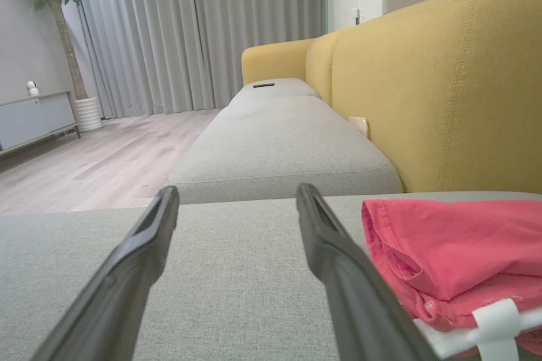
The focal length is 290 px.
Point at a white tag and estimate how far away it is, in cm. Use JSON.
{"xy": [498, 317], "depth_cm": 17.6}
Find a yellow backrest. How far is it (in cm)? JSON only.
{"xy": [472, 73], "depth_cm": 48.0}
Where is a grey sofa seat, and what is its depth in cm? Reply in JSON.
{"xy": [276, 143], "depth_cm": 77.2}
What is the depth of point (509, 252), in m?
0.20
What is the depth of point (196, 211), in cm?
45.6
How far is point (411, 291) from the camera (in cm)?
21.2
